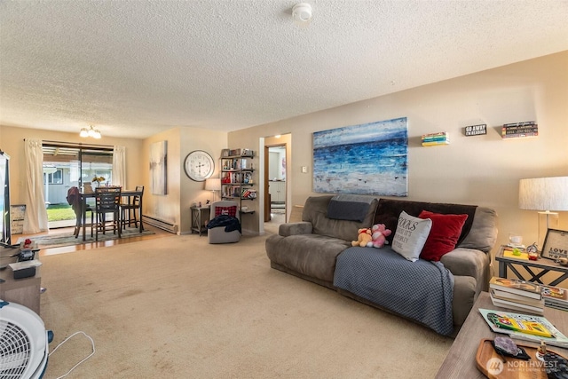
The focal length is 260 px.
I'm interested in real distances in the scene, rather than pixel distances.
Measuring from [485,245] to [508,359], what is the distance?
168cm

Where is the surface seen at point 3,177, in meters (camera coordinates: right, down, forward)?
(-2.62, -0.12, 2.41)

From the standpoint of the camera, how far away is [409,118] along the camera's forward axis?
10.4 feet

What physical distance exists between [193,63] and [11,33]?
1.31 m

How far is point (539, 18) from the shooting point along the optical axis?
1786 mm

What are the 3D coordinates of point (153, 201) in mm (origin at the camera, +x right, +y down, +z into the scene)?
(-3361, 298, 6680)

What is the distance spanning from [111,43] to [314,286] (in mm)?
2960

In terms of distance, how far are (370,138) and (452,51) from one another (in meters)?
1.37

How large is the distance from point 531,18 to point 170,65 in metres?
2.90

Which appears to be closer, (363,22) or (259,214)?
(363,22)

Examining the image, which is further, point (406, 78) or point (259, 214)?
point (259, 214)

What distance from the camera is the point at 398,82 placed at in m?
2.97

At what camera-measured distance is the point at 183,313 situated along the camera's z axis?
7.39 feet

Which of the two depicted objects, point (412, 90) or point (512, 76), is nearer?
point (512, 76)

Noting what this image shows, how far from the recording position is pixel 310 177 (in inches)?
169

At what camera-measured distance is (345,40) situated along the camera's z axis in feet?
6.76

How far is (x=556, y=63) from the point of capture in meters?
2.28

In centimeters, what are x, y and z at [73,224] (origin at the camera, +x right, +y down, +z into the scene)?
(-534, 88, 654)

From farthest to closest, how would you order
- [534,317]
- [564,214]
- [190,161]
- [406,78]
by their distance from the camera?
[190,161] → [406,78] → [564,214] → [534,317]

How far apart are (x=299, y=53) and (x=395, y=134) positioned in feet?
5.50

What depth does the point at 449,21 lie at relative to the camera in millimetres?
1834

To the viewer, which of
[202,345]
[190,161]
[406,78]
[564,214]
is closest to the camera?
[202,345]

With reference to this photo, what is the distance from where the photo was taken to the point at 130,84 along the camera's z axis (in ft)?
9.95
